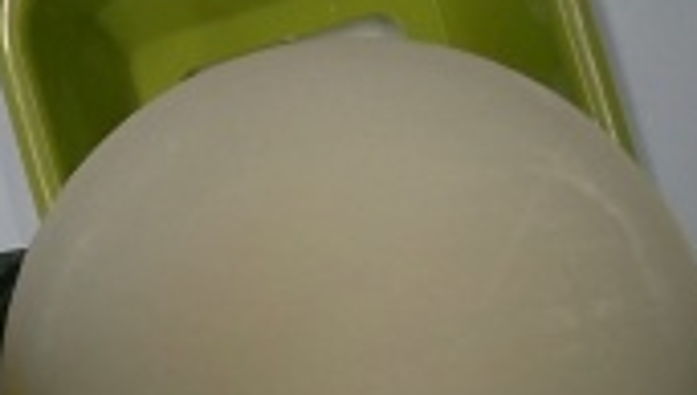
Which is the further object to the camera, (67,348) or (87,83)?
(87,83)

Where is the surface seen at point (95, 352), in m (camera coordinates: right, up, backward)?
(-0.021, -0.013, -0.072)

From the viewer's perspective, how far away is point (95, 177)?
7.5 cm

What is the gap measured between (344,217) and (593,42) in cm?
8.5

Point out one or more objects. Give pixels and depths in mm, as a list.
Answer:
- cream soap bar (364,380): 71 mm

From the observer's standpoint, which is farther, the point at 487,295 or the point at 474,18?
the point at 474,18

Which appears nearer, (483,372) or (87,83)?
(483,372)

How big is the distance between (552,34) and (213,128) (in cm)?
8.5

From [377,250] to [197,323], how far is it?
0.016 meters

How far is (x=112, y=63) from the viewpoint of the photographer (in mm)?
161

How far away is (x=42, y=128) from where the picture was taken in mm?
139

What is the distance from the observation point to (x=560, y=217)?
0.074 m

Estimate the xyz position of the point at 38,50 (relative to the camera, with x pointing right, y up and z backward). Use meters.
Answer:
(-0.051, 0.024, -0.143)

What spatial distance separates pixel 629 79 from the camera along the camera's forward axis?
18.0 centimetres

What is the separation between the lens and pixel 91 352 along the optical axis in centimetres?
7.2

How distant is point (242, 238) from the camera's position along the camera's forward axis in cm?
7.1

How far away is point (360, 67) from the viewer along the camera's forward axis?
0.254ft
